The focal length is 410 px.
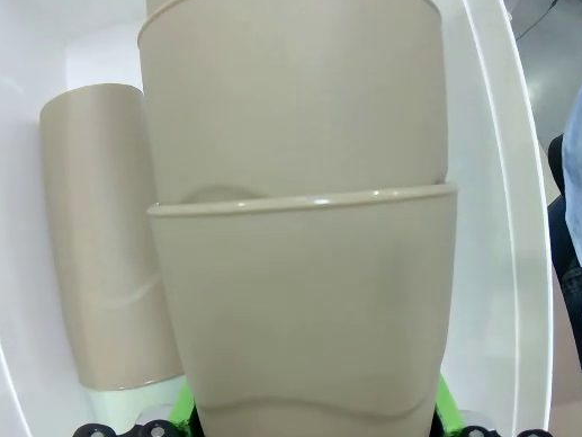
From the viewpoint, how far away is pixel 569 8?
2.48 meters

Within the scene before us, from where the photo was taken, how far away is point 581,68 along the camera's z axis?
208.7cm

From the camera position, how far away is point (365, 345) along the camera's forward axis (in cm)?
6.8

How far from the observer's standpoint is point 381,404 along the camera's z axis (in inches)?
2.87

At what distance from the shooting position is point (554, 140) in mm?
502

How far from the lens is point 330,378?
0.226 ft

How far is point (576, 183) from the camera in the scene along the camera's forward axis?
1.429 feet

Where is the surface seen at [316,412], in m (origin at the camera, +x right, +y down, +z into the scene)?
(0.005, 0.037, 0.071)

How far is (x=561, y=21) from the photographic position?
2.32 metres

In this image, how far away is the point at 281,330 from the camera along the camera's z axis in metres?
0.07
